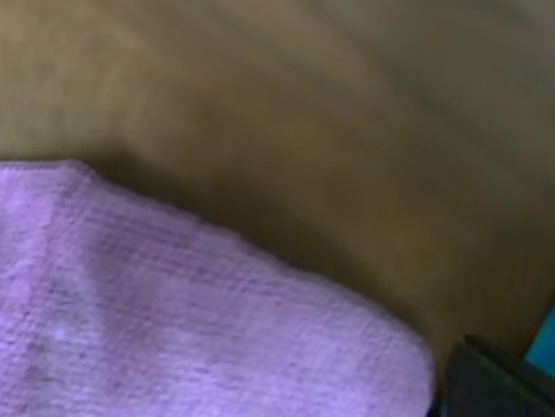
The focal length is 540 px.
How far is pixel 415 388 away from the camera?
0.208 metres

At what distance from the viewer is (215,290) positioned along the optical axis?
0.633 ft

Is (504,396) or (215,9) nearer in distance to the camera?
(504,396)

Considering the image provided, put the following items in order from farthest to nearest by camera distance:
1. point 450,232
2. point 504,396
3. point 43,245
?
1. point 450,232
2. point 43,245
3. point 504,396

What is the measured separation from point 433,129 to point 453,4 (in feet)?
0.185

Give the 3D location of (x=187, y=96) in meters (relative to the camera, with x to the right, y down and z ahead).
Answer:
(-0.035, -0.043, 0.201)

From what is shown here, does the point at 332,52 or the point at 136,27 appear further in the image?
the point at 332,52

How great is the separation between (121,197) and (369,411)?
0.116m

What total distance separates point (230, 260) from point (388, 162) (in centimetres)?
7.9

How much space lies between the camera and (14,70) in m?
0.180

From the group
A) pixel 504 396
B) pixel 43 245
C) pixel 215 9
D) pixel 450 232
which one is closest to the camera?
pixel 504 396

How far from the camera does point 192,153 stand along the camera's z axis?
0.658 feet

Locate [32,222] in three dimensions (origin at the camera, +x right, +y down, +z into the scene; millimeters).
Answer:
(-87, 5, 180)

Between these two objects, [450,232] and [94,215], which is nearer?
[94,215]

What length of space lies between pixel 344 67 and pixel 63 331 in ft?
0.490

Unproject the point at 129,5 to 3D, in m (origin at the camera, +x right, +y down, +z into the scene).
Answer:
(-0.056, -0.077, 0.195)

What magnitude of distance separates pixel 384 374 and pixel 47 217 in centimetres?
13.3

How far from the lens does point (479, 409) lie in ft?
0.307

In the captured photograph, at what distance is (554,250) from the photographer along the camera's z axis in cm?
25.0

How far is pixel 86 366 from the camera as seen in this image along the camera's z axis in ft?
0.608

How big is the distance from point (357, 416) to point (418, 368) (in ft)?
0.096

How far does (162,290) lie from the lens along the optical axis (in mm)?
191

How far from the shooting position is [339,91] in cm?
22.2
